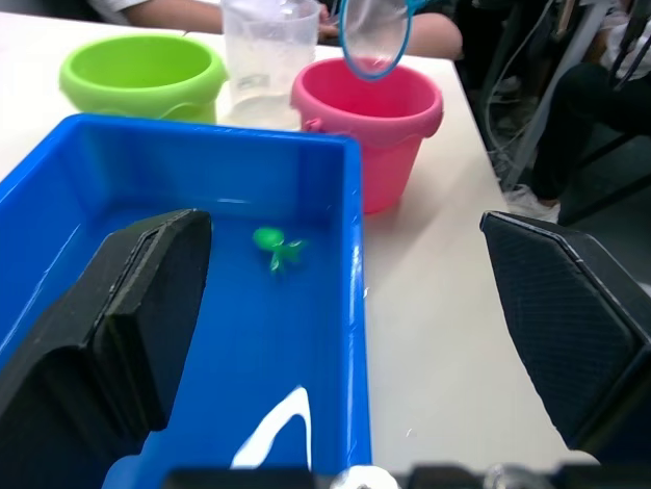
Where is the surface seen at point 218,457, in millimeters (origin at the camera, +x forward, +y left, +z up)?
(196, 52, -103)

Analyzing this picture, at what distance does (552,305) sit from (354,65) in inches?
11.52

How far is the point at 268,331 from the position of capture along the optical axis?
0.245 meters

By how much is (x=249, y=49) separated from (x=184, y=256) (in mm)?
381

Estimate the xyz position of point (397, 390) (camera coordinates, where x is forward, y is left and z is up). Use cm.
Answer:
(23.8, -4.2, -8.5)

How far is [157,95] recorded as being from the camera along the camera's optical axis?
0.921 feet

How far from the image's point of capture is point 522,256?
0.082 m

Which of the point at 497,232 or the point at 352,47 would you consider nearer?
the point at 497,232

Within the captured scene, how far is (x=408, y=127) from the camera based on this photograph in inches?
11.24

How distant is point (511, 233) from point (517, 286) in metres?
0.011

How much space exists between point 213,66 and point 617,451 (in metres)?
0.332

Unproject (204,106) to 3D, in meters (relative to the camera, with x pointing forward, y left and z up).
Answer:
(0.306, 0.092, 0.104)

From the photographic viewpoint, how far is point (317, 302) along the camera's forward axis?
10.35 inches

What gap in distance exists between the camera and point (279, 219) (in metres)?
0.306

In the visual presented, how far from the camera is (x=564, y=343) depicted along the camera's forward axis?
6.9 cm

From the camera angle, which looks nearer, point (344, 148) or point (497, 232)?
point (497, 232)

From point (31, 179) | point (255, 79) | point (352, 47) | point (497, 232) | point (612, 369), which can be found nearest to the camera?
point (612, 369)

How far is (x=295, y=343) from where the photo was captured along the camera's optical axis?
0.240m

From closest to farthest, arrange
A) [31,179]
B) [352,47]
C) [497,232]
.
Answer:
[497,232] < [31,179] < [352,47]

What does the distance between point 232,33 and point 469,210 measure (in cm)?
28.6

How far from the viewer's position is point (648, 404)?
5.8cm

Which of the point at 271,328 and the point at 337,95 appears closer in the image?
the point at 271,328

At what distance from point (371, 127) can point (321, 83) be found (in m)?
0.092
